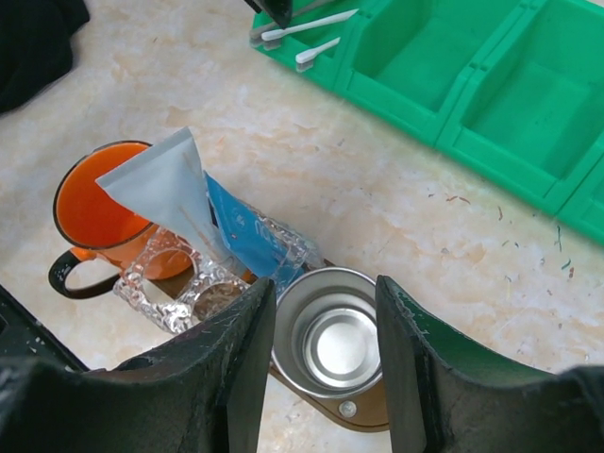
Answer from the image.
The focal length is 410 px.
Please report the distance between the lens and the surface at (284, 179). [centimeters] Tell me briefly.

Relative to the camera, the surface at (284, 179) sits at a depth of 41.7 centimetres.

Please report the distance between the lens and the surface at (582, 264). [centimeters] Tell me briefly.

Relative to the camera, the surface at (582, 264) sits at a depth of 33.4 centimetres.

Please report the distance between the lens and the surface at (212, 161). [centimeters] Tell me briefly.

Relative to the camera, the surface at (212, 161) sits at a depth of 44.0 centimetres.

